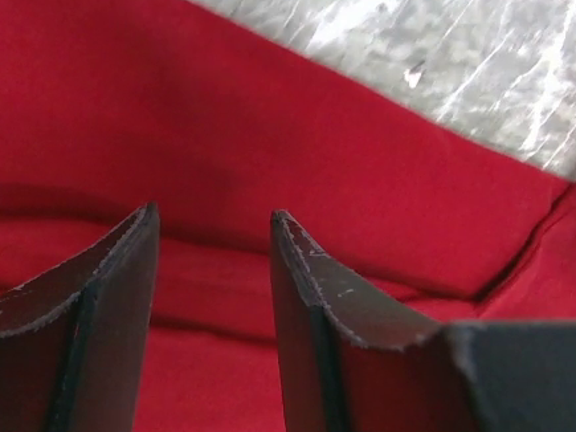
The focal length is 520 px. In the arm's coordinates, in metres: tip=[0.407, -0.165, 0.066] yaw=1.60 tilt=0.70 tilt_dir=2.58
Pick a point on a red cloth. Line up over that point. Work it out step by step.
Red cloth: at (13, 92)
Going straight down, the gripper lands at: (163, 170)
Gap right in the image ≈ -0.048 m
Gap up in the image ≈ 0.032 m
Image right, in the arm's axes = (cos(yaw), sin(yaw)) = (cos(1.60), sin(1.60)) = (-0.029, 1.000)
Image up, in the arm's axes = (-sin(yaw), cos(yaw)) = (-1.000, -0.029)
Move = gap right × image right + gap up × image up = -0.048 × (-0.029, 1.000) + 0.032 × (-1.000, -0.029) = (-0.031, -0.049) m
New position = tip + move = (0.407, -0.165) + (-0.031, -0.049) = (0.376, -0.214) m
Distance to move = √((-0.031)² + (-0.049)²) = 0.058 m
Lined up before the move (within 0.02 m)? 0.058 ≥ 0.02, so no
